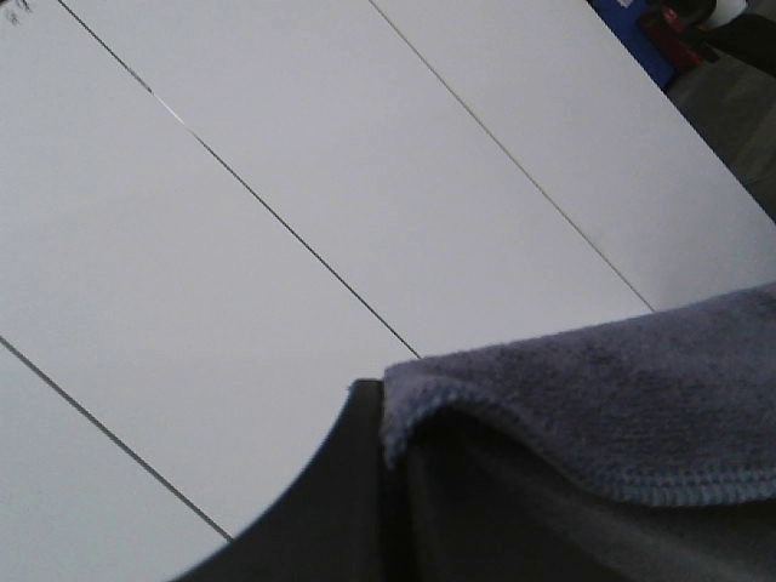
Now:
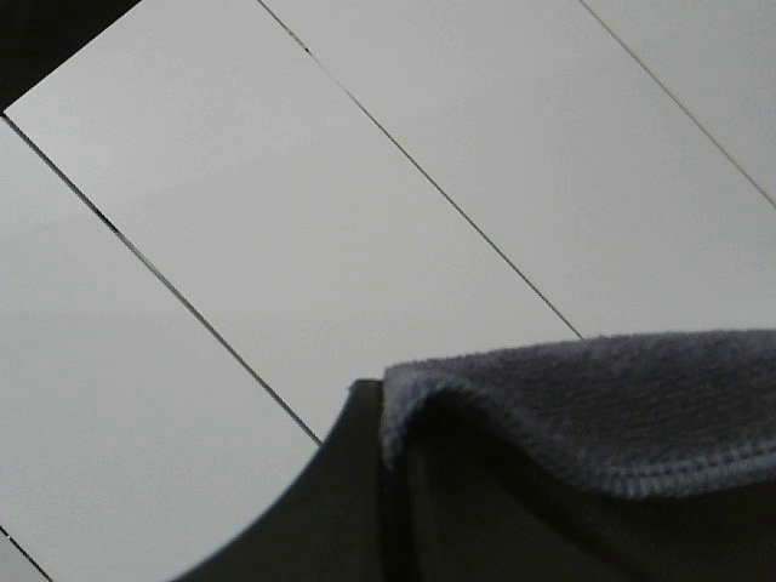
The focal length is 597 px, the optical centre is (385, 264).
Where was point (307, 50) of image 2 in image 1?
[149, 90]
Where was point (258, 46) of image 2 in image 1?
[93, 86]
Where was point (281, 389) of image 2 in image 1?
[123, 438]
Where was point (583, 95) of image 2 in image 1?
[419, 141]
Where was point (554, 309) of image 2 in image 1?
[397, 340]
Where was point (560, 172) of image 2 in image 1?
[400, 212]
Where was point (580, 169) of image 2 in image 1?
[417, 209]
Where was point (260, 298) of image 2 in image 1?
[98, 346]
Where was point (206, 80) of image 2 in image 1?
[35, 120]
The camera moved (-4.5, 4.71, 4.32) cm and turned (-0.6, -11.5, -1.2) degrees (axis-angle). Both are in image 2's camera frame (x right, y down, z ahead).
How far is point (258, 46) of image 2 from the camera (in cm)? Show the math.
Same point in image 1: (93, 86)
Lens distortion: small
With the camera's turn undone = (93, 86) rotated by (0.6, 11.5, 1.2) degrees = (233, 88)
Disparity in y = 88 − 46 = 42 px
Pixels from centre = 88 − 264 = -176 px
Depth = (focal length × move down − pixels from centre × move ahead) ÷ disparity = (597 × 4.71 − (-176) × 4.32) ÷ 42 = (2811.87 − (-760.32)) ÷ 42 = 3572.19 ÷ 42 = 85.1 cm
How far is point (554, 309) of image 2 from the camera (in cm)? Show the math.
Same point in image 1: (397, 340)
Lens distortion: small
With the camera's turn undone = (397, 340) rotated by (0.6, 11.5, 1.2) degrees = (517, 337)
Disparity in x = 517 − 554 = -37 px
Pixels from centre = 517 − 385 = 132 px
Depth = (focal length × move right − pixels from centre × move ahead) ÷ disparity = (597 × (-4.5) − 132 × 4.32) ÷ (-37) = (-2686.5 − 570.24) ÷ (-37) = -3256.74 ÷ (-37) = 88.0 cm
